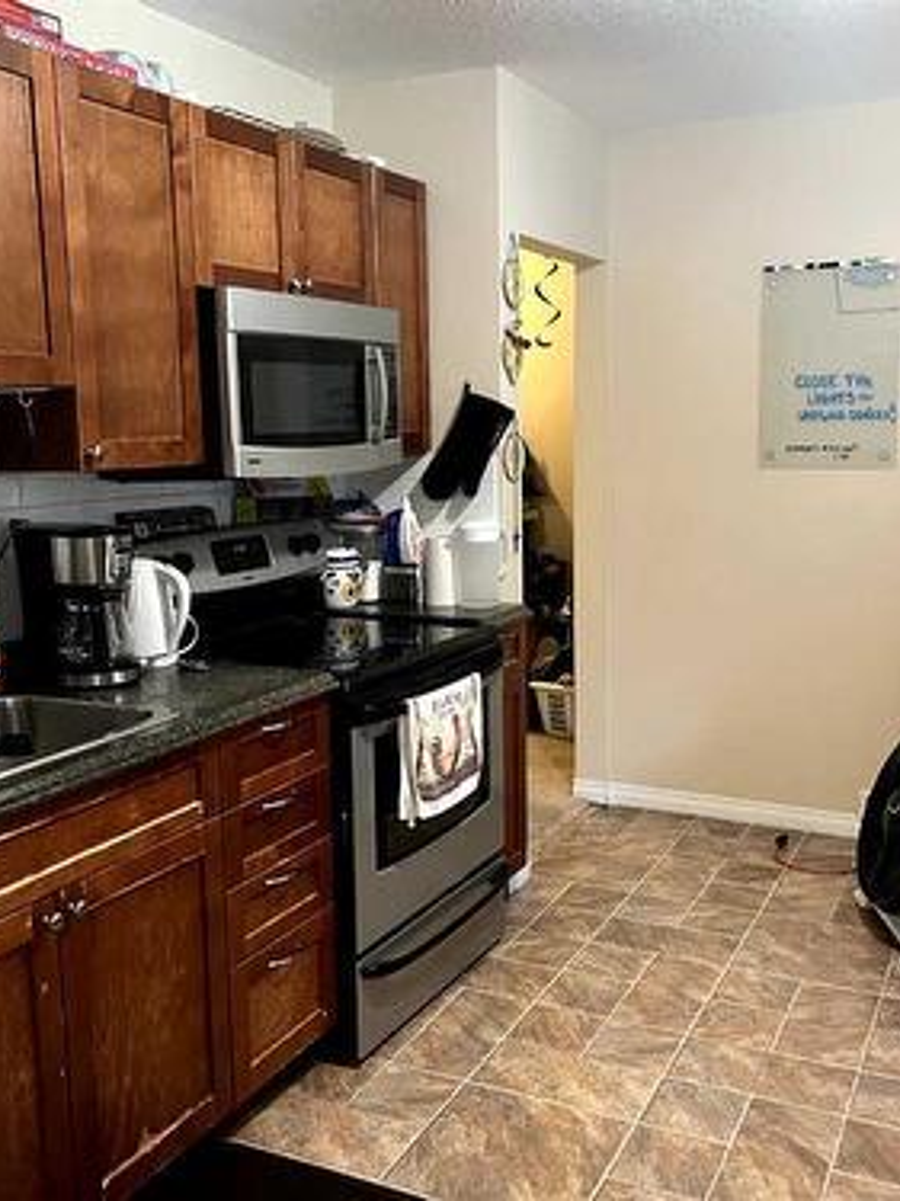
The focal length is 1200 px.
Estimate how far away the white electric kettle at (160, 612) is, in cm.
247.1
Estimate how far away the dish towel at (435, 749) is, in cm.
273.5
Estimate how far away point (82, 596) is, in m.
2.369
